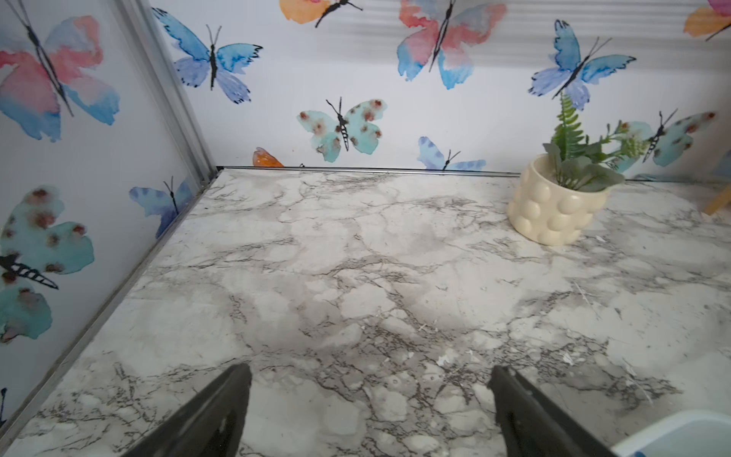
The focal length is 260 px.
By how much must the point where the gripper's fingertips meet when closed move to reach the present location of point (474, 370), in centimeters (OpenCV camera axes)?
(9.8, 6.9, 14.1)

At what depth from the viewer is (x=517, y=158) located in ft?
1.543

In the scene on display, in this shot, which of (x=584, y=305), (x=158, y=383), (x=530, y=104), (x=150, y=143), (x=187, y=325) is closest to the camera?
(x=158, y=383)

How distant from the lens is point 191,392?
217 mm

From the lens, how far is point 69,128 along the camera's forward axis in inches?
11.01

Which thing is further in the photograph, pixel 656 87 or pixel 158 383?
pixel 656 87

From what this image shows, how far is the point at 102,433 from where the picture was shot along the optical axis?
0.196 m

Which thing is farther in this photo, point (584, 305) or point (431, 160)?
point (431, 160)

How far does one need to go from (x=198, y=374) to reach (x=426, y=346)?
209mm

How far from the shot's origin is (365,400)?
0.217 meters

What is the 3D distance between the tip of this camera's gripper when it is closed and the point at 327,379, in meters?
0.154

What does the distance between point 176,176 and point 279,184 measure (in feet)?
0.546

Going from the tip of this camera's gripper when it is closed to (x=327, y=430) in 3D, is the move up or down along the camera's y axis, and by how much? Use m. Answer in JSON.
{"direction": "down", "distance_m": 0.096}

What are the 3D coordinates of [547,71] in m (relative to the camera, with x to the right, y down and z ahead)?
(0.269, -0.226, 0.385)

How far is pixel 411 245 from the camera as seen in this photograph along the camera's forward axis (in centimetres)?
33.9

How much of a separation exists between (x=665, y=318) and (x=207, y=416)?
1.387 feet

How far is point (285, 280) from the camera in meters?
0.296

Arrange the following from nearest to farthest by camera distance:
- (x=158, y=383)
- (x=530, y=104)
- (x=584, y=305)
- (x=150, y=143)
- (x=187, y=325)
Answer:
(x=158, y=383) < (x=187, y=325) < (x=584, y=305) < (x=150, y=143) < (x=530, y=104)

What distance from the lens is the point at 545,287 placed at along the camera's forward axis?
0.985 feet

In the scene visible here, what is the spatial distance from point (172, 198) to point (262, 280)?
250 millimetres

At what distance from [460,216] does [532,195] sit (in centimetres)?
9.4

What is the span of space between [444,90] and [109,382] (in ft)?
1.669

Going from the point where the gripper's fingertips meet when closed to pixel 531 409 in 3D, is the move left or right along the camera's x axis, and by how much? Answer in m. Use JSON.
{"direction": "right", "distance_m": 0.045}

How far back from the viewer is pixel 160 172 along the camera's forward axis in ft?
1.290

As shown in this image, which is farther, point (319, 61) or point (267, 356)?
point (319, 61)

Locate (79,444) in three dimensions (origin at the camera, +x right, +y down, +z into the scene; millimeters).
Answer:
(-217, 149, 191)

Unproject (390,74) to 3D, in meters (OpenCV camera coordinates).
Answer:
(0.033, -0.225, 0.391)
